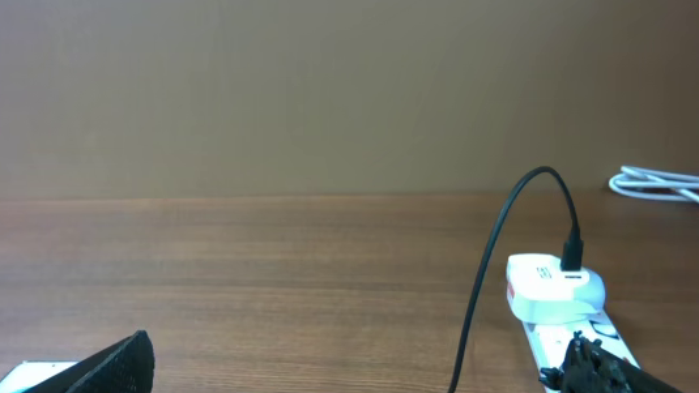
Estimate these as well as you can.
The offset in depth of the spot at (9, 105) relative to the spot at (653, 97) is 3.6 in.
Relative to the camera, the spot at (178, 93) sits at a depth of 24.0 in.
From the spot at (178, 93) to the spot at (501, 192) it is 19.1 in.
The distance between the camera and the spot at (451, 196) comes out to 24.2 in.
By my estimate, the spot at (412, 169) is 24.7 in from the camera.
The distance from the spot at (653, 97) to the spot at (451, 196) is 11.6 in.
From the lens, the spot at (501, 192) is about 24.1 in away.
